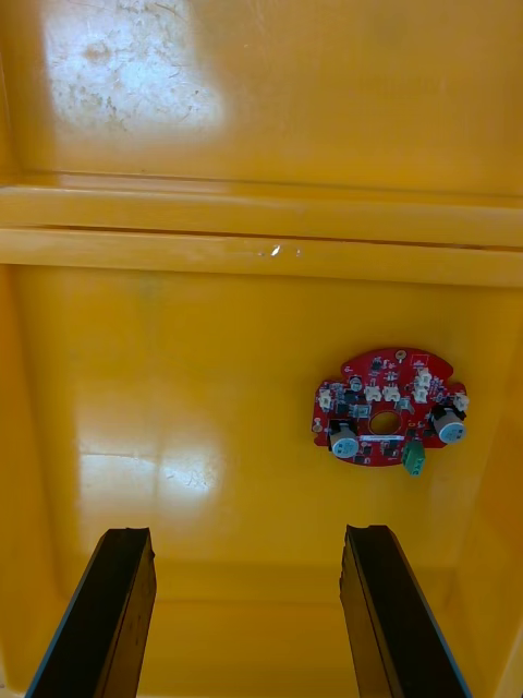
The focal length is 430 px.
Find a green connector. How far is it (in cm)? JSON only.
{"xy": [413, 459], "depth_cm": 26.8}
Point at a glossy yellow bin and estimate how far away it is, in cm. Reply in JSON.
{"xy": [180, 241], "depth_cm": 17.4}
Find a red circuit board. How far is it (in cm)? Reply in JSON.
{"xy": [349, 396], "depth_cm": 25.6}
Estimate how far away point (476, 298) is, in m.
0.245
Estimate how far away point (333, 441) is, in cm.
25.9
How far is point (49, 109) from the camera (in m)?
0.214
